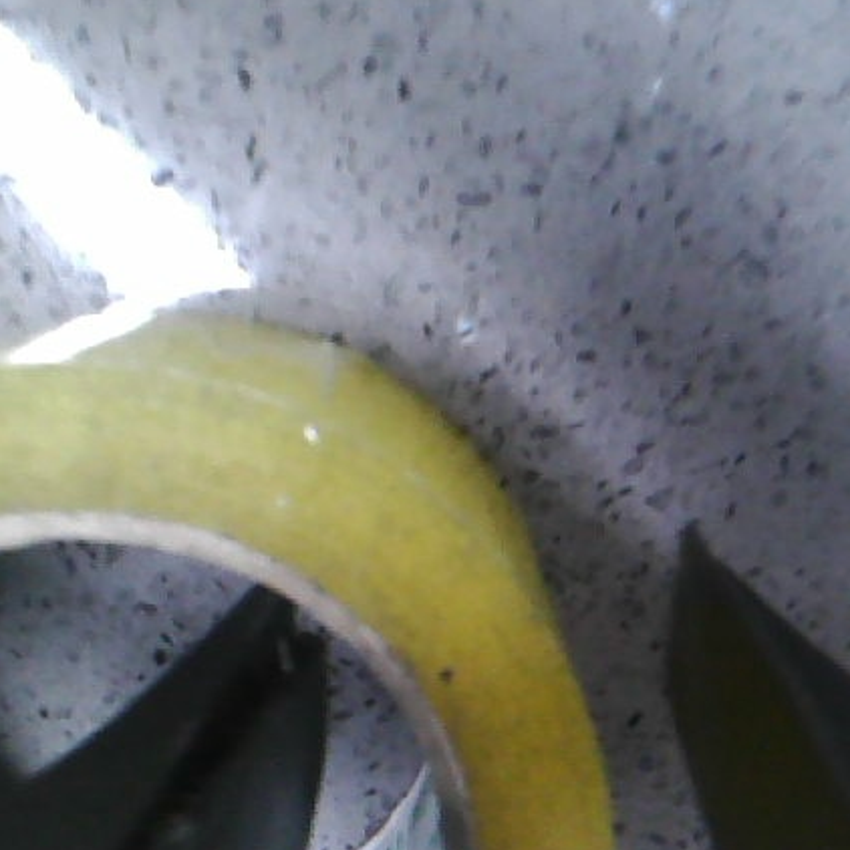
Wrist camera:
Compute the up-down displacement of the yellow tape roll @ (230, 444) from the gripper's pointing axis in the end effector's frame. Estimate: 0.030 meters up.
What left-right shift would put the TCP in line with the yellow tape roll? Looks like 0.026 meters to the left.
